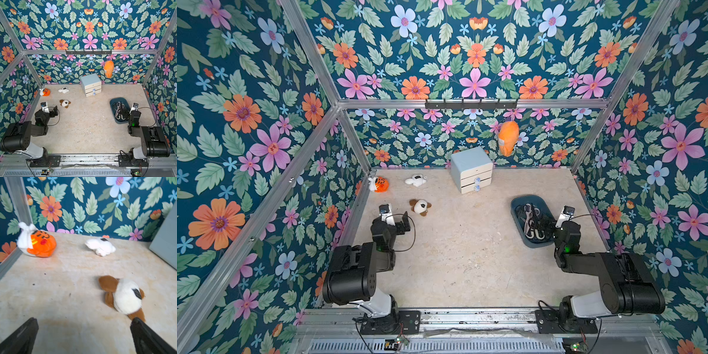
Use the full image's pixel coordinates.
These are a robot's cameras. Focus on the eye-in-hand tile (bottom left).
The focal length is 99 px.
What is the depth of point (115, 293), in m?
0.19
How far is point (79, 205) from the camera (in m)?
0.38
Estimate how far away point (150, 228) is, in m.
0.43
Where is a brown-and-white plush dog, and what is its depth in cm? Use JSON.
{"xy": [125, 296], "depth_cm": 17.9}
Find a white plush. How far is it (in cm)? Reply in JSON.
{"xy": [100, 246], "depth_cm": 29.9}
